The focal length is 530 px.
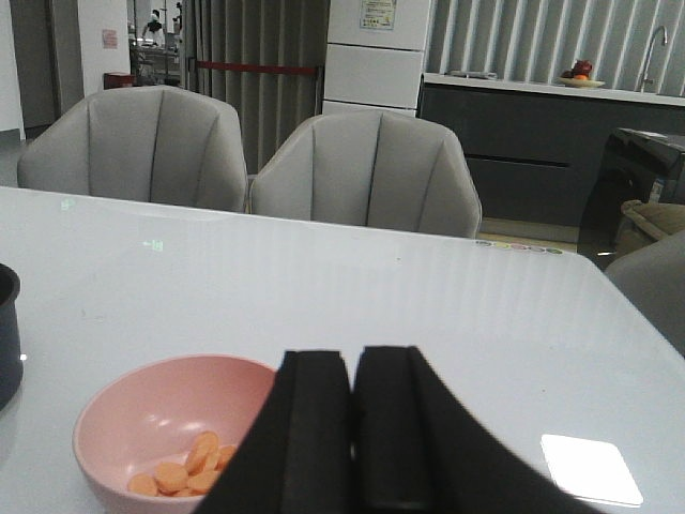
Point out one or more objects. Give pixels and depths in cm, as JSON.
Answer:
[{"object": "pink bowl", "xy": [127, 412], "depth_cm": 35.2}, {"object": "ham", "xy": [182, 467], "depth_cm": 34.1}]

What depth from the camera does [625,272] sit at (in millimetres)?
758

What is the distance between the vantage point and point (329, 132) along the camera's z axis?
46.03 inches

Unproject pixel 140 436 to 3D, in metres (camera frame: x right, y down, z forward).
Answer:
(-0.132, 0.127, 0.354)

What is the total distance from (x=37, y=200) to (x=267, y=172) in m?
0.421

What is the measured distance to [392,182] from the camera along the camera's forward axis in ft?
3.794

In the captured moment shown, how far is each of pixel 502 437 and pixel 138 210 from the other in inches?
26.94

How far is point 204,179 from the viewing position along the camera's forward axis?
45.35 inches

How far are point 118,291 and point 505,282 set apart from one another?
494mm

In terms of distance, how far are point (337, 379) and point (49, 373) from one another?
1.411 feet

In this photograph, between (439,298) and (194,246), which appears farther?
(194,246)

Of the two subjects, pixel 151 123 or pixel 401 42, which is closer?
pixel 151 123

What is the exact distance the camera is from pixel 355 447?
0.088 meters

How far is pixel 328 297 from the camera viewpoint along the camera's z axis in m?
0.632

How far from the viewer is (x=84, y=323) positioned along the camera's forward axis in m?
0.525

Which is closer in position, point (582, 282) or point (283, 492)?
point (283, 492)

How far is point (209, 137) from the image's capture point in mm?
1166

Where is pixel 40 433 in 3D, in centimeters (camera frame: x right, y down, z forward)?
(-21.4, 13.5, 38.0)
